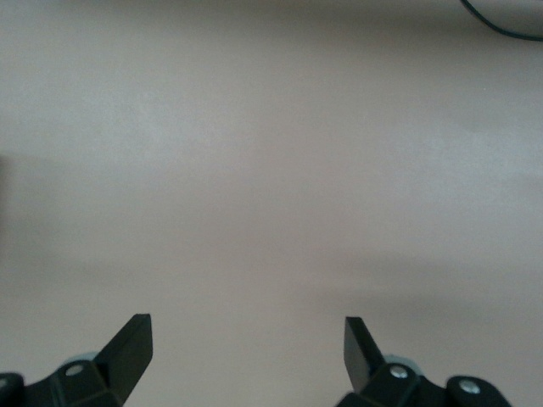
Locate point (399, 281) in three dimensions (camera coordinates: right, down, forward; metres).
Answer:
(0.214, 0.132, 0.558)

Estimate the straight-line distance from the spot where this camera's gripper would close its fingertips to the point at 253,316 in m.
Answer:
0.43

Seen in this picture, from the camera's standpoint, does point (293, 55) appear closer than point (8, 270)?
Yes

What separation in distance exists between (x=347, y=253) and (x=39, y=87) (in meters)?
0.59

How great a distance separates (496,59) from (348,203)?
33.5 cm

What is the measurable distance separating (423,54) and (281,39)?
234mm

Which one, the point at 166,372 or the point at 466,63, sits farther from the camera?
the point at 166,372

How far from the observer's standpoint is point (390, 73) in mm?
533

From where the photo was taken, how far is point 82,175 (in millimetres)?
555

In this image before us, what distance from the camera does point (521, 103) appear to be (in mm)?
533

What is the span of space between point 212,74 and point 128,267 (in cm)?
35.8

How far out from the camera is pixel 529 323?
55.9 centimetres

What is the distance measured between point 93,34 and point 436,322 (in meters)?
0.76

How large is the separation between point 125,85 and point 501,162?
0.64m

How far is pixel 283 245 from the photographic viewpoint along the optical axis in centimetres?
55.7

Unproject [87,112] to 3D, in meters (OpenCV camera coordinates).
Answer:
(-0.312, -0.156, 0.547)

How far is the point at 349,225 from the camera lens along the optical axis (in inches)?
21.76

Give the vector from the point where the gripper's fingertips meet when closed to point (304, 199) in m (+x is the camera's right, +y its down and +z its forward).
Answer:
(0.062, -0.068, 0.387)

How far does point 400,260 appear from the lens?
0.56 meters

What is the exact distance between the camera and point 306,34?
53.2 centimetres

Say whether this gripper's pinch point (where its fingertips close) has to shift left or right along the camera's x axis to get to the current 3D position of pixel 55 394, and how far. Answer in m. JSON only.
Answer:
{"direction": "left", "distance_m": 0.054}

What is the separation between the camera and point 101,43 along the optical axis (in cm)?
53.9

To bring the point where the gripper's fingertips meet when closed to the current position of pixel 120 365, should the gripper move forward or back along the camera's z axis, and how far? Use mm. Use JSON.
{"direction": "back", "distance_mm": 46}

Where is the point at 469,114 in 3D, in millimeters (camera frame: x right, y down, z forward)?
(323, -148, 536)
